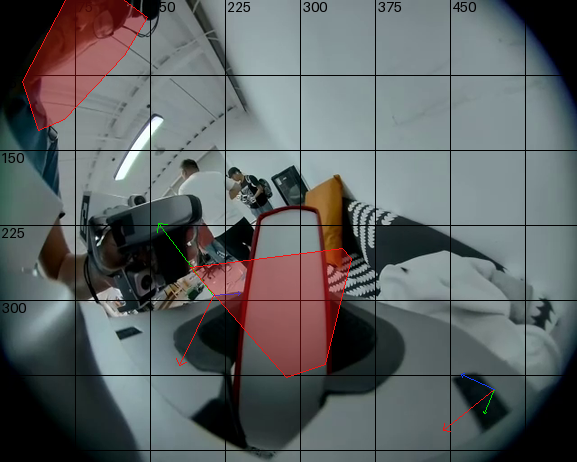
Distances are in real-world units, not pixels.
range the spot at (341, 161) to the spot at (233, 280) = 2.31 m
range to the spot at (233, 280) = 2.16 m
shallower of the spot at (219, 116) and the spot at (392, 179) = the spot at (392, 179)
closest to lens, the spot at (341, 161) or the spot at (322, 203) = the spot at (341, 161)
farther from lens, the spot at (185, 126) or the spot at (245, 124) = the spot at (245, 124)
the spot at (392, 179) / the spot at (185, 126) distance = 3.13 m
